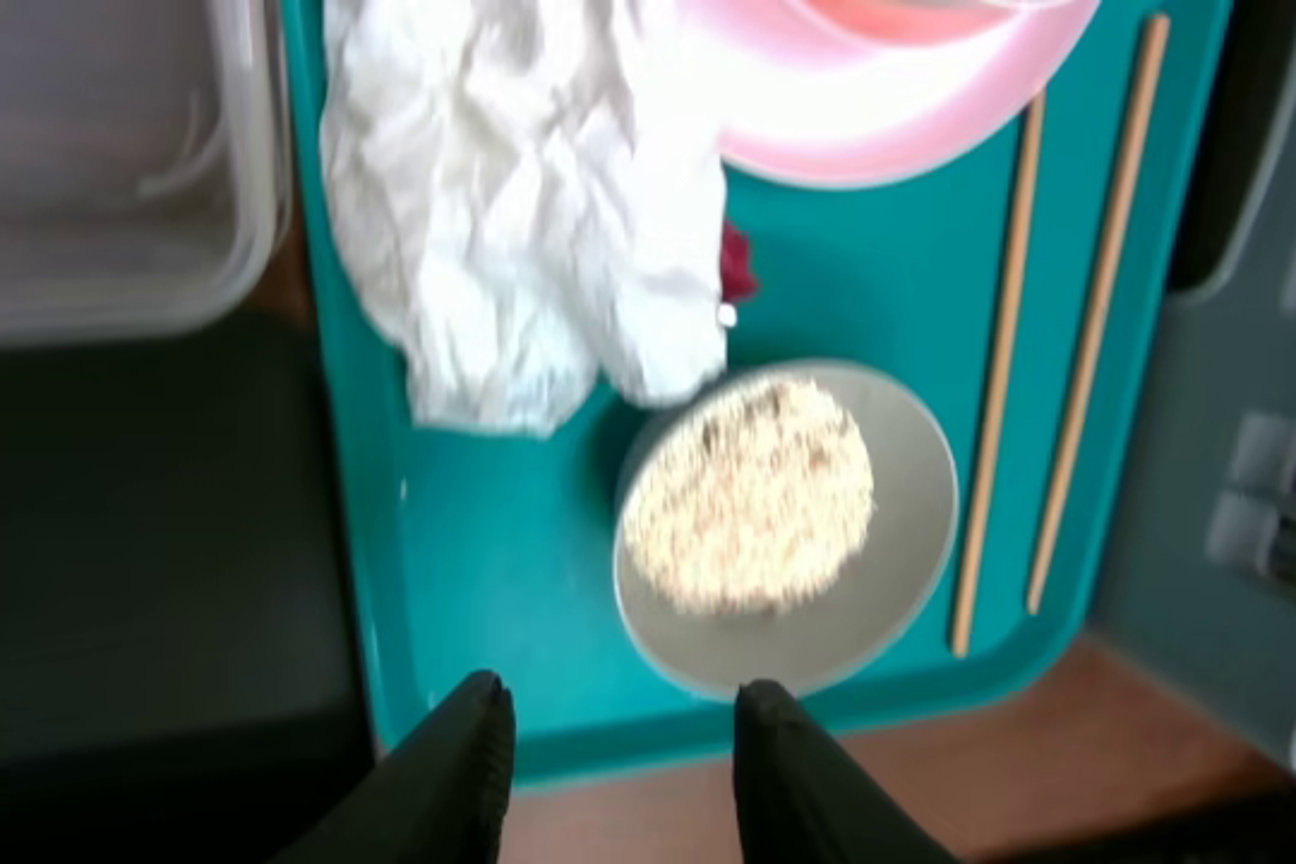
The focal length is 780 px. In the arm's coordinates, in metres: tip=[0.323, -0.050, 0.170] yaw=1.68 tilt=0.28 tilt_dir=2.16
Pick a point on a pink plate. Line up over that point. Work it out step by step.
Pink plate: pixel (850, 111)
Going straight down, the gripper lands at: (499, 383)
Error right in the image ≈ 0.116 m
Error up in the image ≈ 0.081 m
Image right, in the arm's axes = (cos(yaw), sin(yaw)) = (cos(1.68), sin(1.68)) = (-0.109, 0.994)
Image up, in the arm's axes = (-sin(yaw), cos(yaw)) = (-0.994, -0.109)
Move = error right * image right + error up * image up = 0.116 * (-0.109, 0.994) + 0.081 * (-0.994, -0.109) = (-0.093, 0.106) m
New position = tip + move = (0.323, -0.050) + (-0.093, 0.106) = (0.230, 0.056) m
Length of the move = sqrt((-0.093)^2 + 0.106^2) = 0.141 m
Lined up before moving (within 0.02 m)? 0.141 >= 0.02, so no
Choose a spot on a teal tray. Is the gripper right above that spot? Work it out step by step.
Teal tray: pixel (476, 512)
Going straight down, the gripper lands at: (499, 383)
Error right in the image ≈ -0.009 m
Error up in the image ≈ -0.051 m
Image right, in the arm's axes = (cos(yaw), sin(yaw)) = (cos(1.68), sin(1.68)) = (-0.109, 0.994)
Image up, in the arm's axes = (-sin(yaw), cos(yaw)) = (-0.994, -0.109)
Move = error right * image right + error up * image up = -0.009 * (-0.109, 0.994) + (-0.051) * (-0.994, -0.109) = (0.052, -0.003) m
New position = tip + move = (0.323, -0.050) + (0.052, -0.003) = (0.375, -0.053) m
Length of the move = sqrt(0.052^2 + (-0.003)^2) = 0.052 m
Lined up (within 0.02 m)? 0.052 >= 0.02, so no
